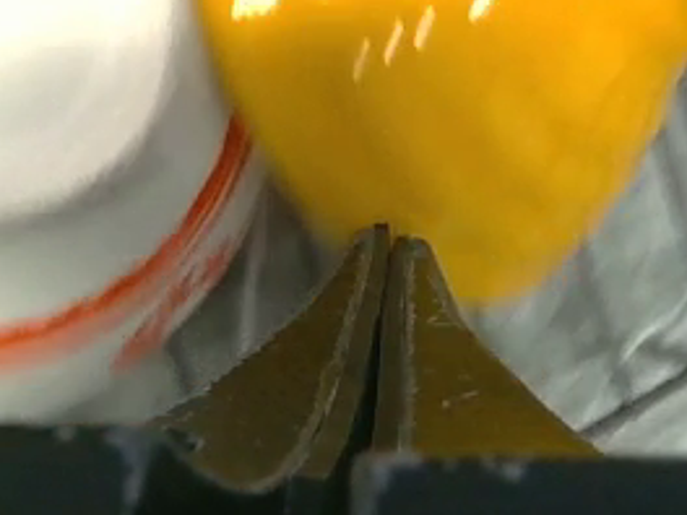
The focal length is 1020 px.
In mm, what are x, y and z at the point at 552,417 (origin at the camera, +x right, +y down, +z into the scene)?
(17, 13, 84)

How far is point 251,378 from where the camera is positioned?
3.70 inches

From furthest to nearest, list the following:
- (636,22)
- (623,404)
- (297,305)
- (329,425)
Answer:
(623,404) → (297,305) → (636,22) → (329,425)

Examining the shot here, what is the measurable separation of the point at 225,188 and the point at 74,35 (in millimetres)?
31

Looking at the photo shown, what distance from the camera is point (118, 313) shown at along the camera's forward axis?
0.457 feet

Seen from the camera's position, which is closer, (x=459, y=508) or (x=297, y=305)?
(x=459, y=508)

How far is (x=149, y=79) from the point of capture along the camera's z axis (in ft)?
0.428

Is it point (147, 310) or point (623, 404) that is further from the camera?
point (623, 404)

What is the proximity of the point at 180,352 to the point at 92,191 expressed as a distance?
3.29 inches

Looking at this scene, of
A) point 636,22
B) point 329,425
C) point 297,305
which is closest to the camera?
point 329,425

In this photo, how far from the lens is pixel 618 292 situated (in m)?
0.258

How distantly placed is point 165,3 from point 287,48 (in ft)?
0.057

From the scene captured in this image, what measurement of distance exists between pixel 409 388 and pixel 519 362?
0.526 ft

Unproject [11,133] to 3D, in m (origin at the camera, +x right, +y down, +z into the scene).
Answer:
(-0.039, -0.015, 0.123)

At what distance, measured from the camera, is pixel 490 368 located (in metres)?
0.095

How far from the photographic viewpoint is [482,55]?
0.455 feet

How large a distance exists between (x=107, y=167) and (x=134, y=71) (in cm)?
1.3

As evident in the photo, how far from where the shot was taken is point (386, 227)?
149 mm

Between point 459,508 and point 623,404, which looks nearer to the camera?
point 459,508

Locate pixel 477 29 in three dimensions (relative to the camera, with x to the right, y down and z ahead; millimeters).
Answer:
(18, -31, 137)

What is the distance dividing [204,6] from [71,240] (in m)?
0.035

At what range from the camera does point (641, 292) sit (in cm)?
26.1

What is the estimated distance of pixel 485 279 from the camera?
0.543 feet
